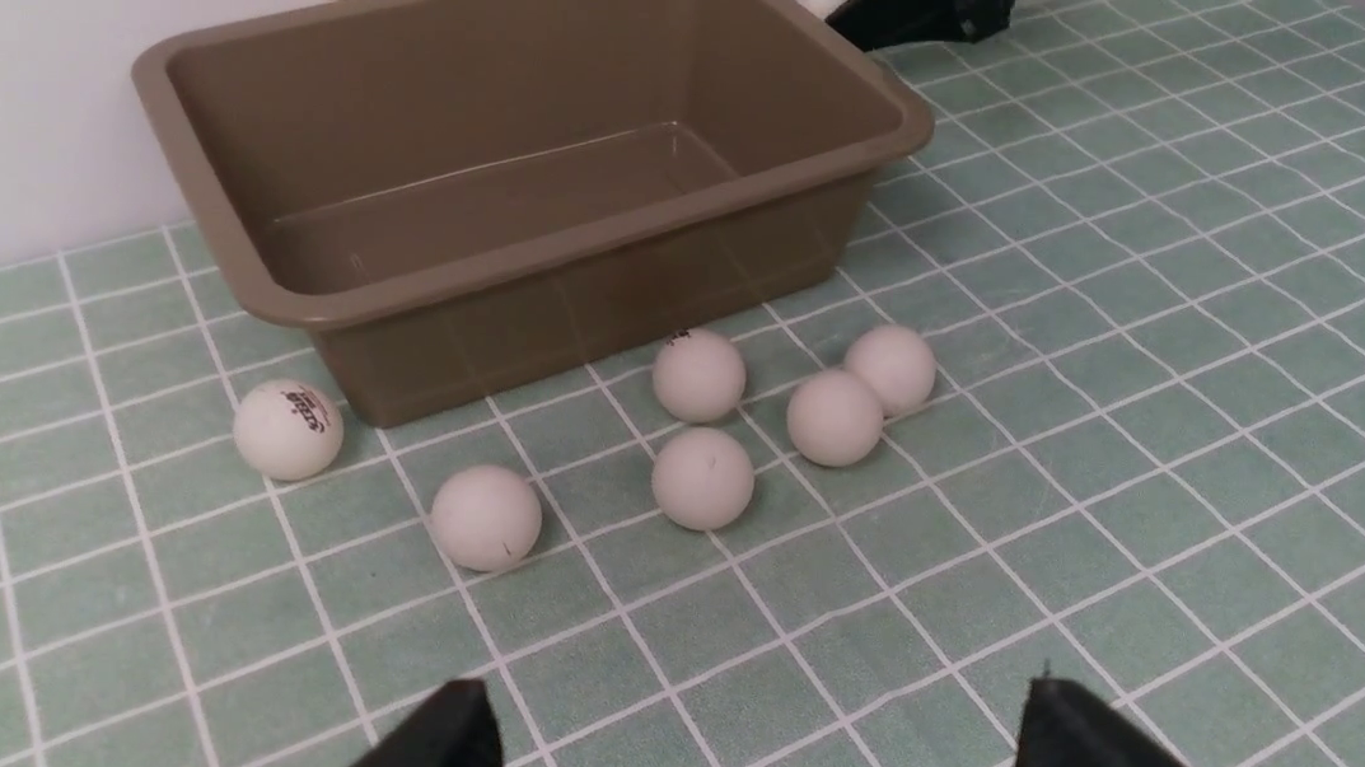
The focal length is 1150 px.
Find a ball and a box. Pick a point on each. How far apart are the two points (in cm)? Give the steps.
Ball: pixel (286, 421), depth ≈ 43.9 cm
Box: pixel (506, 186), depth ≈ 61.6 cm
Gap across the image ≈ 14.3 cm
Depth gap = 61.6 - 43.9 = 17.7 cm
Total distance = sqrt(gap across the image^2 + depth gap^2) = sqrt(14.3^2 + 17.7^2) = 22.8 cm
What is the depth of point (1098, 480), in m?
0.50
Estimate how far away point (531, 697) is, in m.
0.40
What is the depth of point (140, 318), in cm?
52.5
